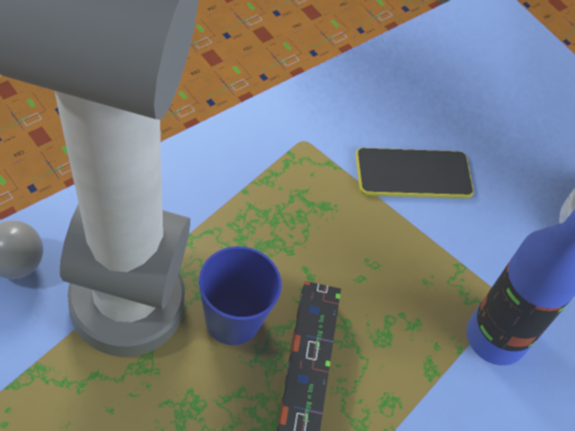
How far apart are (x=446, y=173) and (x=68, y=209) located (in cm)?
48.8

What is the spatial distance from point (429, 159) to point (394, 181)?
64 mm

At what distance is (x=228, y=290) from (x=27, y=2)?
56.7 centimetres

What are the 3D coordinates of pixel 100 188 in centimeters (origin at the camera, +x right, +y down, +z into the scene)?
(-15.3, -2.2, 77.4)

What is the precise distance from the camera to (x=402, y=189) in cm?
122.8

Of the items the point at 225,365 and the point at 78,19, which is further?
the point at 225,365

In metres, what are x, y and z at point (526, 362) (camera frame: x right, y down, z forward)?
(0.284, 0.175, 1.127)

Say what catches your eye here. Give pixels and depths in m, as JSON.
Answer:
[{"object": "cup", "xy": [237, 293], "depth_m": 1.108}, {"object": "ball", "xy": [19, 250], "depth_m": 1.044}]

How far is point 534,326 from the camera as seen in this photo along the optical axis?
1.03 m

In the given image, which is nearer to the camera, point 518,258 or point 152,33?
point 152,33

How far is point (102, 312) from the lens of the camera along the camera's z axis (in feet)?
3.41

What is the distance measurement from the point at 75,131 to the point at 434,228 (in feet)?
2.04

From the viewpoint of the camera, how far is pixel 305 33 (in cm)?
264.2

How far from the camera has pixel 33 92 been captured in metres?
2.40

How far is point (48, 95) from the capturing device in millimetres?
2400

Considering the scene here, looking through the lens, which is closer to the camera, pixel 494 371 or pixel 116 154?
pixel 116 154

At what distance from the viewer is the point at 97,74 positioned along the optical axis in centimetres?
60.2

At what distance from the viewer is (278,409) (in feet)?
3.45
